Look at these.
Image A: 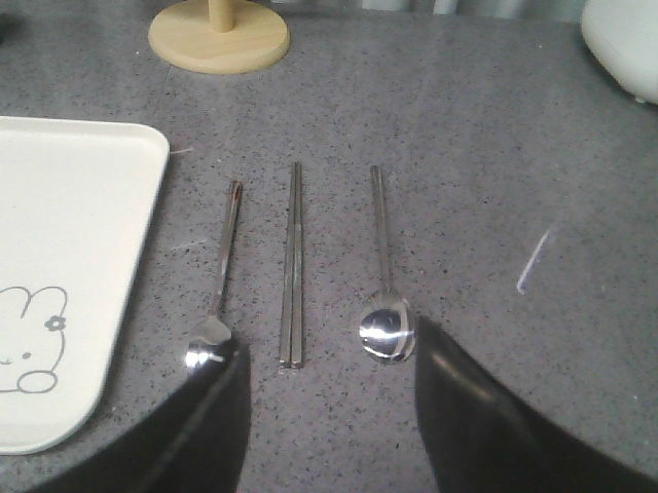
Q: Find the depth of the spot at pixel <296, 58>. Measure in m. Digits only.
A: 0.536
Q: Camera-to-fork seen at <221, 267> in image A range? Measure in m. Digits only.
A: 0.343
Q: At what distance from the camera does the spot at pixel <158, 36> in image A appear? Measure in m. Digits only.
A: 0.519
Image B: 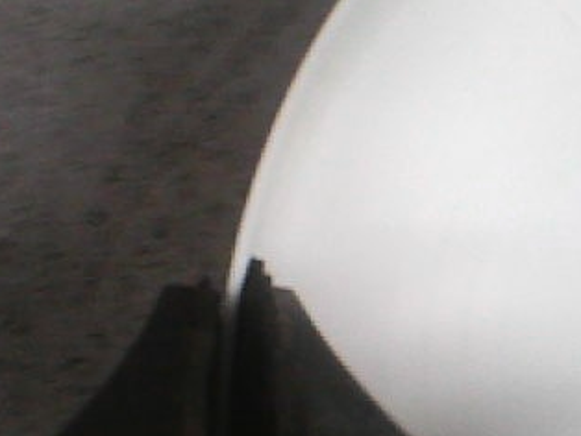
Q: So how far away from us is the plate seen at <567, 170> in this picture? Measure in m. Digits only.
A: 0.159
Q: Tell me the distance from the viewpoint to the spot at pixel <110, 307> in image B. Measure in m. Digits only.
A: 0.210
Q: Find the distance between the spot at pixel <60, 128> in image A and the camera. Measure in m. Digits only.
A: 0.417
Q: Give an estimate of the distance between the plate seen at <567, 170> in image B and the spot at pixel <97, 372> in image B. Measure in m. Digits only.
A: 0.112
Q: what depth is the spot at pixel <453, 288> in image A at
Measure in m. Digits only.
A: 0.351
